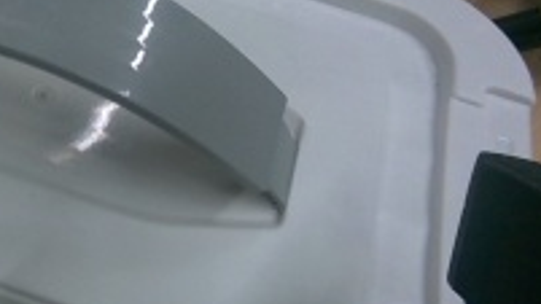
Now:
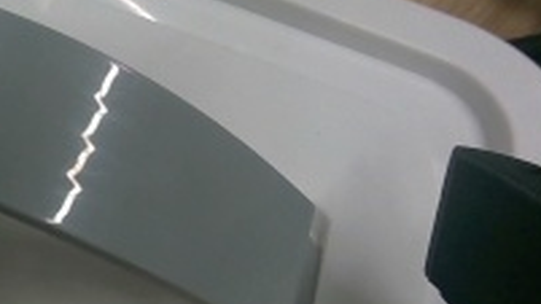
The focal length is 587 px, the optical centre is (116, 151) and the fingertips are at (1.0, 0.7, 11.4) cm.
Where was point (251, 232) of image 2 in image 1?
[240, 113]
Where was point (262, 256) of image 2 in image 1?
[249, 132]
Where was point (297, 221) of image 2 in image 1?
[276, 108]
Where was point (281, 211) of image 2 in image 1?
[265, 100]
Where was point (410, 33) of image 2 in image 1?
out of view
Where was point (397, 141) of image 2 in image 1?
[364, 69]
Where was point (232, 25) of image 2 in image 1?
out of view
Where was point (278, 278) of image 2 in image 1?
[263, 151]
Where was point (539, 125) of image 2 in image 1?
[478, 55]
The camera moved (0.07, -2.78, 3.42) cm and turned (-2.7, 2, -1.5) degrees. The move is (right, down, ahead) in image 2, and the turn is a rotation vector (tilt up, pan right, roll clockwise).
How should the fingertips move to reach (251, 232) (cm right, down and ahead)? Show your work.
In image 1: (240, 113)
Lens distortion: small
Without the rotation = (240, 113) rotated by (2.7, -2, 1.5) degrees = (221, 88)
Parallax in y = 88 - 232 = -144 px
Pixels from centre = 88 - 151 = -63 px
Depth = (focal length * move down - pixels from centre * move ahead) / parallax = (587 * (-2.78) - (-63) * 3.42) / (-144) = (-1631.86 - (-215.46)) / (-144) = -1416.4 / (-144) = 9.8 cm
Right of the camera = (x - centre x) * depth / focal length = (251 - 116) * 9.8 / 587 = 2.3 cm
Down from the camera = (y - centre y) * depth / focal length = (232 - 151) * 9.8 / 587 = 1.4 cm
Offset = (right, down, depth) - fingertips = (2.3, 1.4, 9.8) - (1.0, 0.7, 11.4) = (1.3, 0.7, -1.6) cm
Is that point where the fingertips would close? yes
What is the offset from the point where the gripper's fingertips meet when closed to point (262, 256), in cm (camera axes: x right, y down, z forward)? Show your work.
In image 1: (249, 132)
Lens distortion: small
Without the rotation = (249, 132) rotated by (2.7, -2, 1.5) degrees = (229, 108)
Parallax in y = 108 - 256 = -148 px
Pixels from centre = 108 - 151 = -43 px
Depth = (focal length * move down - pixels from centre * move ahead) / parallax = (587 * (-2.78) - (-43) * 3.42) / (-148) = (-1631.86 - (-147.06)) / (-148) = -1484.8 / (-148) = 10.0 cm
Right of the camera = (x - centre x) * depth / focal length = (262 - 116) * 10.0 / 587 = 2.5 cm
Down from the camera = (y - centre y) * depth / focal length = (256 - 151) * 10.0 / 587 = 1.8 cm
Offset = (right, down, depth) - fingertips = (2.5, 1.8, 10.0) - (1.0, 0.7, 11.4) = (1.5, 1.1, -1.4) cm
Is that point where the fingertips would close? yes
